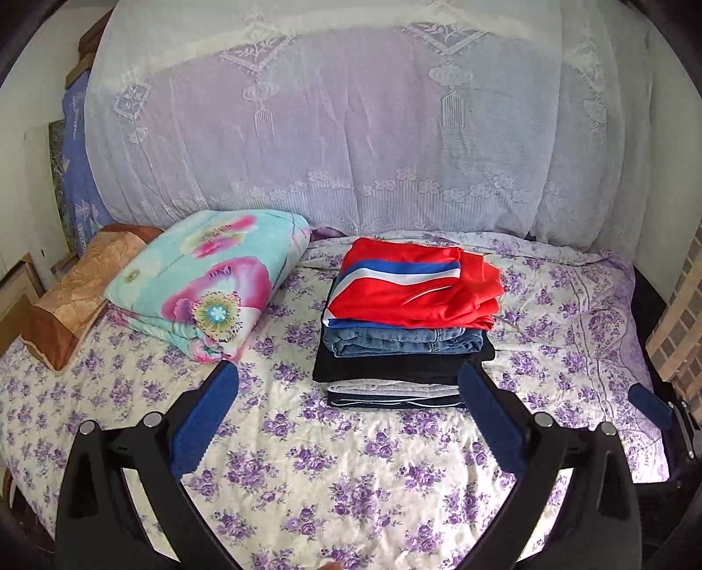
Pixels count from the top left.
### I want to know how far the spot at 152,233 is from the camera. Report lengths in centimeters.
73.9 centimetres.

### Who's farther from the camera here, the spot at 263,339 or the spot at 291,443?
The spot at 263,339.

### Looking at this photo, is the spot at 402,340 farther from the camera than the spot at 561,169?
No.

### How far into the scene is the spot at 284,102, counting from the camera, in centimeters?
52.2 centimetres.

### I'd like the distance from the camera to the spot at 300,233. Report lengths in centimeters.
67.5 centimetres.

